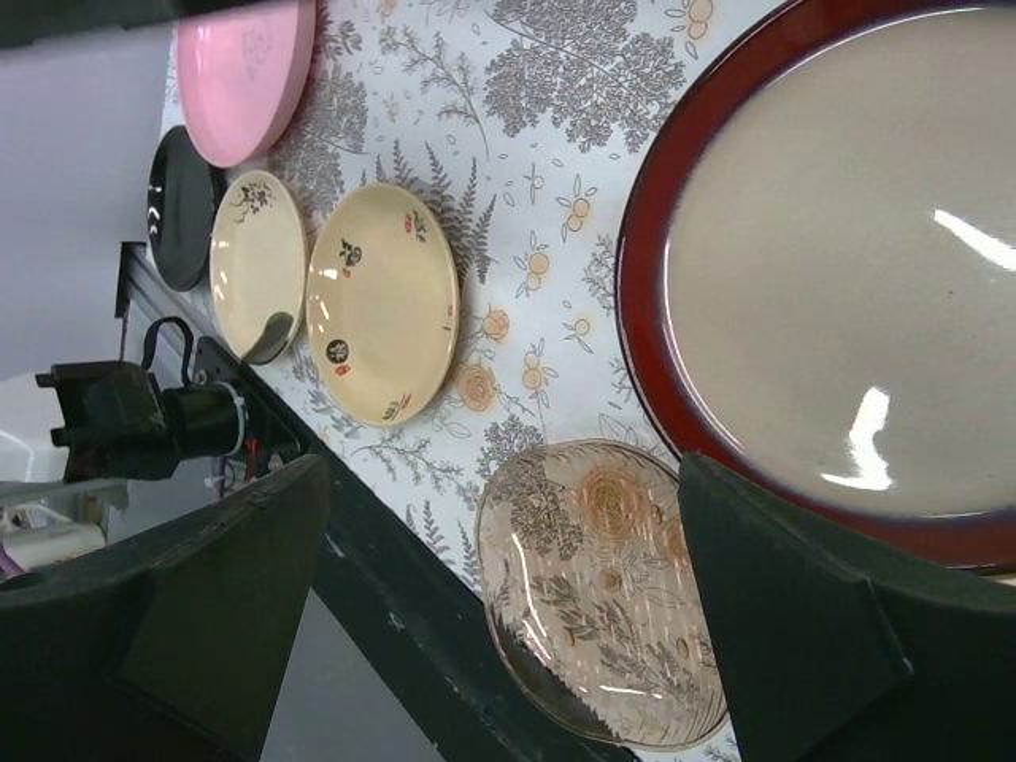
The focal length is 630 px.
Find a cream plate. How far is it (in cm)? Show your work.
Pixel: (383, 286)
Opposite edges: (382, 184), (382, 426)
Apparent size = 426 - 184 = 242 px
Physical size ≈ 14.9 cm
Distance from the camera = focal length * physical size / apparent size = 630 * 14.9 / 242 = 38.8 cm
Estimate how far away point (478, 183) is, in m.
0.350
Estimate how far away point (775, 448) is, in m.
0.252
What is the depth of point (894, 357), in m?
0.223
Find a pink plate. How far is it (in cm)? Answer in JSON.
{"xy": [242, 59], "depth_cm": 50.6}
